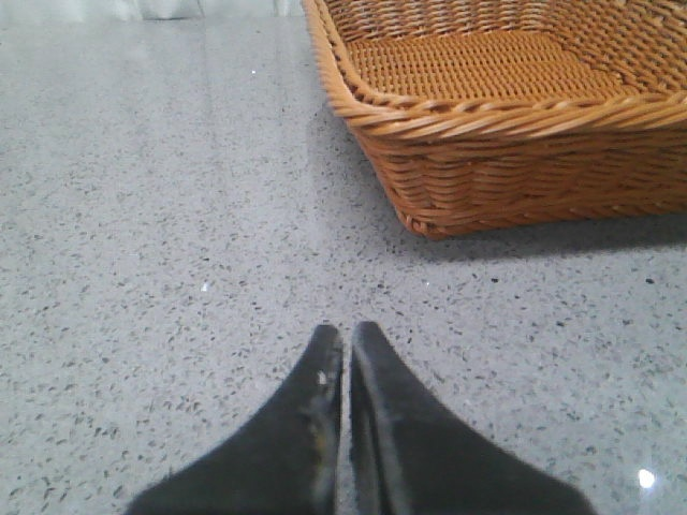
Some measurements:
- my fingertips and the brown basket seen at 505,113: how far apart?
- 10.4cm
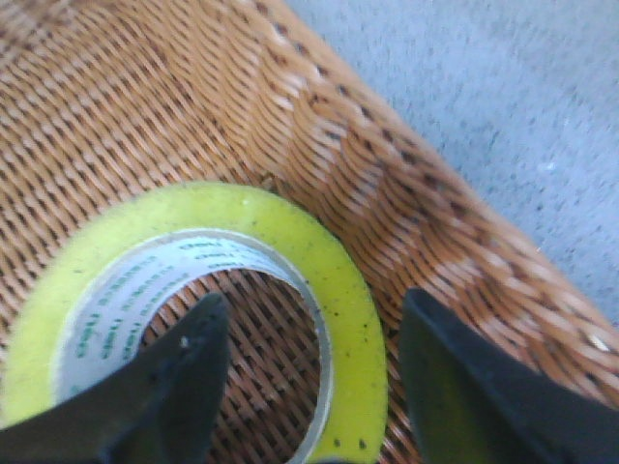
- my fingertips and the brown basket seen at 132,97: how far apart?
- 16.1cm
